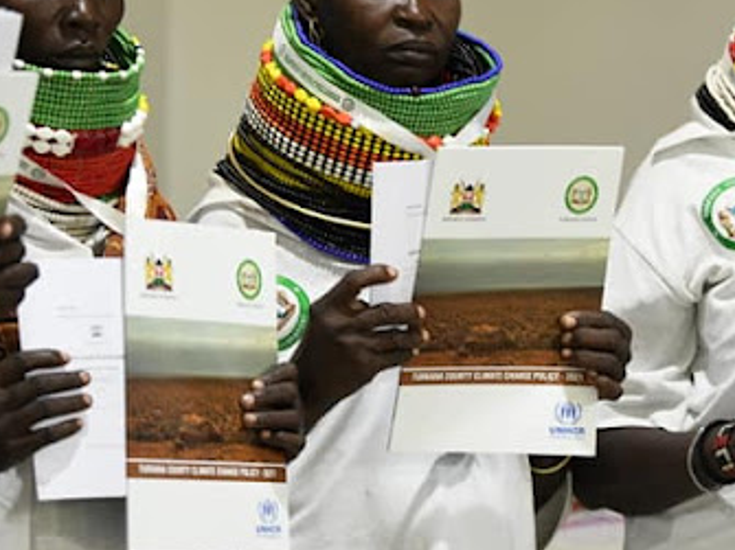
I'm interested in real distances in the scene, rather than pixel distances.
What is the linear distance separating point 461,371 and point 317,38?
62cm

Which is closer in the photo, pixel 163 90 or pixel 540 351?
pixel 540 351

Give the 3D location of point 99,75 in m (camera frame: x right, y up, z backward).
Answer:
(-0.30, 0.22, -5.22)

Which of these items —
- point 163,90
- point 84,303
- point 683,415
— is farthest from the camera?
point 163,90

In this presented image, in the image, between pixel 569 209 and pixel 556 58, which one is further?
pixel 556 58

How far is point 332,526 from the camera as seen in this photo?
18.8ft

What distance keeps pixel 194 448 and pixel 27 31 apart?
0.52 metres

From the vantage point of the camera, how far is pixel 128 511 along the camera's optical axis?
510 cm

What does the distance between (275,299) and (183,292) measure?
0.68 ft

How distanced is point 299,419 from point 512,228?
1.32 ft

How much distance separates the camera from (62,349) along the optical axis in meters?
5.09

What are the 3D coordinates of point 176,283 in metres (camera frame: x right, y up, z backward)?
(-0.21, -0.01, -5.21)

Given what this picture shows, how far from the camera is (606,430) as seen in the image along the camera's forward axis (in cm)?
617

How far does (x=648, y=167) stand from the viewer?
20.8ft

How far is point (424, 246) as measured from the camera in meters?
5.49

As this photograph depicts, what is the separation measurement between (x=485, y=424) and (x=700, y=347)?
28.4 inches

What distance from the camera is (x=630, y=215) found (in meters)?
6.27

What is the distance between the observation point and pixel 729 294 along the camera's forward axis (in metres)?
6.11

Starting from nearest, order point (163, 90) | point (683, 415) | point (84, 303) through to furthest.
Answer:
1. point (84, 303)
2. point (683, 415)
3. point (163, 90)

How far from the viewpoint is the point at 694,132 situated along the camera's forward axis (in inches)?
247

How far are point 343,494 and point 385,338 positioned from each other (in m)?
0.35

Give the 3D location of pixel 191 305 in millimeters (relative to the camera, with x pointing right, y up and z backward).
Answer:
(-197, -34, -5231)
